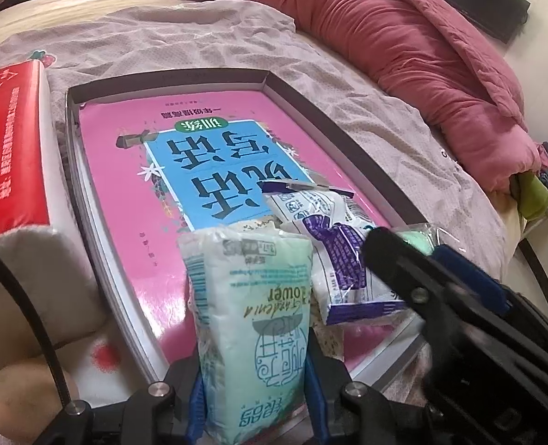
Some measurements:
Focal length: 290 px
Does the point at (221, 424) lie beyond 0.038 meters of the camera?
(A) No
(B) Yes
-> B
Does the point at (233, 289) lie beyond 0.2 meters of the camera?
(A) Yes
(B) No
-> B
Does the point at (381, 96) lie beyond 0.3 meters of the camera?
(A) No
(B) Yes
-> B
